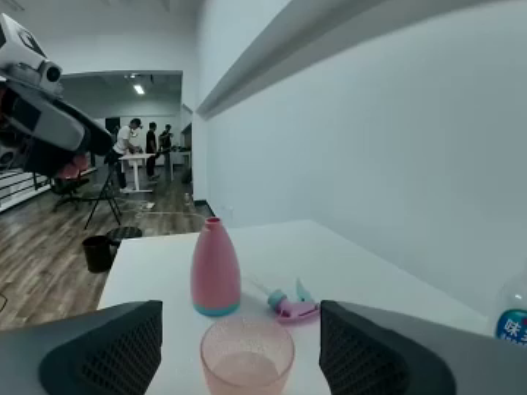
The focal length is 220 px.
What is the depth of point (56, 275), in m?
1.60
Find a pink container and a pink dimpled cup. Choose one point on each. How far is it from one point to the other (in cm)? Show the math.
Pink container: at (215, 269), depth ~ 31.9 cm
Pink dimpled cup: at (248, 356), depth ~ 19.0 cm
Gap in the image plane ~ 6.4 cm
Depth gap = 31.9 - 19.0 = 12.9 cm
Straight-line distance = sqrt(gap in the image plane**2 + depth gap**2) = sqrt(6.4**2 + 12.9**2) = 14.4 cm
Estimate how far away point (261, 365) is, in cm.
18.6
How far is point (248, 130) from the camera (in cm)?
157.5
